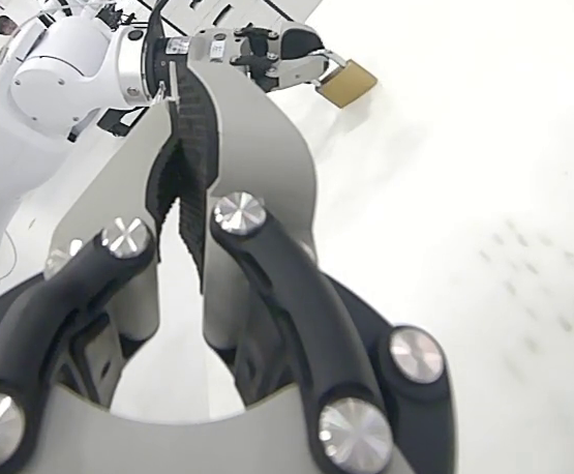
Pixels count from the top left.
Measured from the camera, the surface at (180, 328) is 51 cm away.
In the comparison between the surface at (560, 228) and the surface at (217, 177), the closer to the camera is the surface at (217, 177).
From the viewpoint of this photo, the surface at (513, 32) is 35 cm away.
